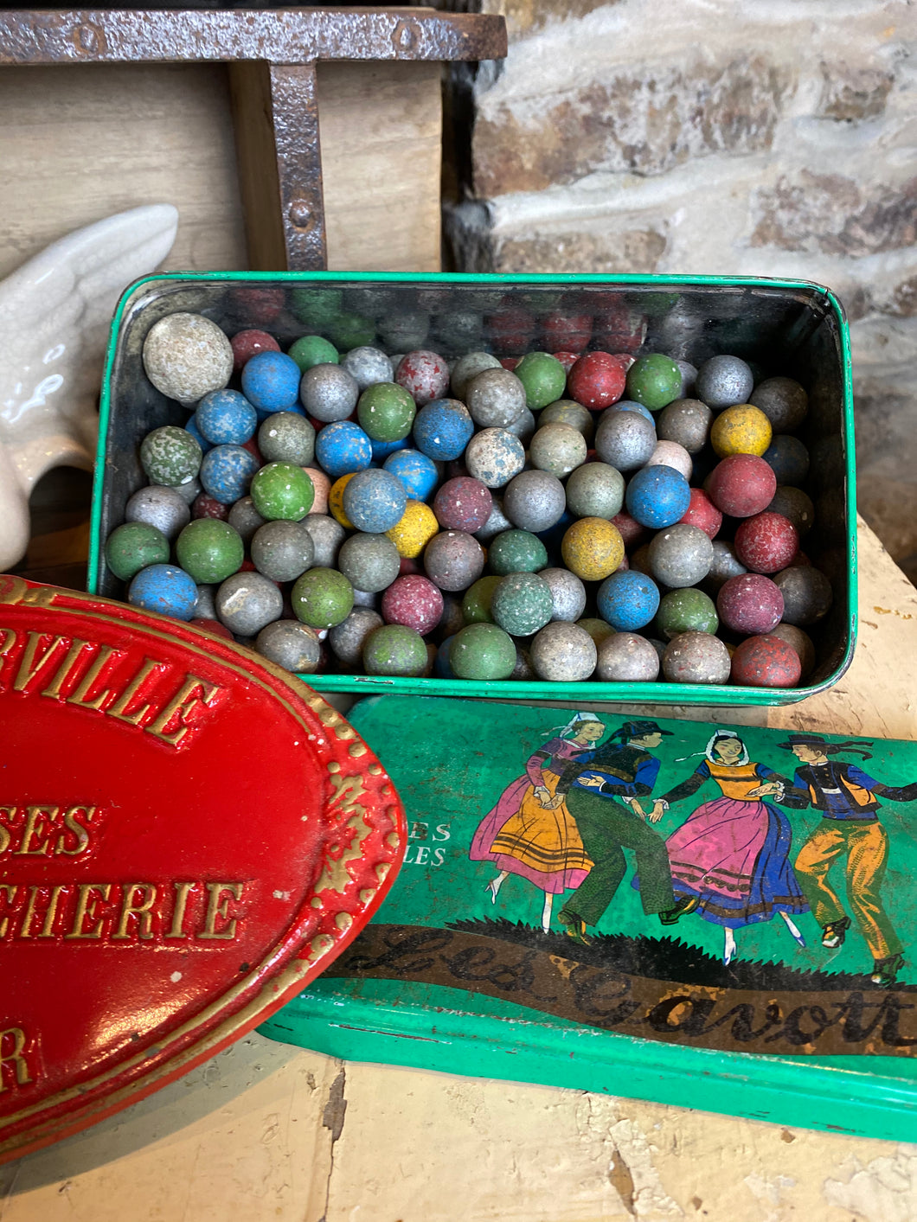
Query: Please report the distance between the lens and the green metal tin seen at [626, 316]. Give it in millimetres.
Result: approx. 340 mm
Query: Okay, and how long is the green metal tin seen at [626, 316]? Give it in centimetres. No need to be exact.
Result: approx. 21 cm
